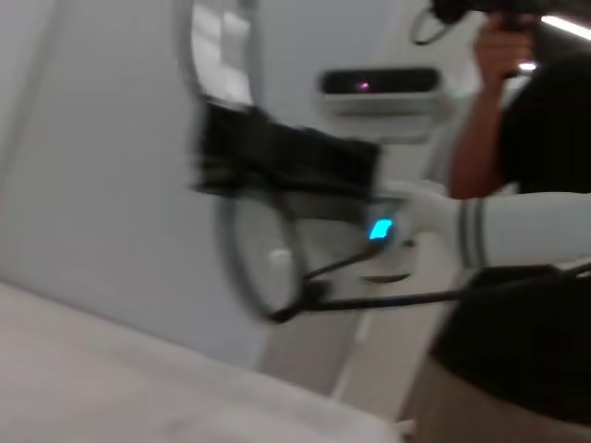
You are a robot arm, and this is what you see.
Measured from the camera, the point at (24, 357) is 552 millimetres away.
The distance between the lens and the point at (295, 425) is 618 millimetres.
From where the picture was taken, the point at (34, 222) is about 681 millimetres away.
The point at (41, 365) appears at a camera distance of 548 millimetres.
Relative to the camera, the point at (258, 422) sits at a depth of 596 millimetres.
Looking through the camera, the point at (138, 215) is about 681 millimetres away.
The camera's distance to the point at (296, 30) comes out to 655 millimetres.
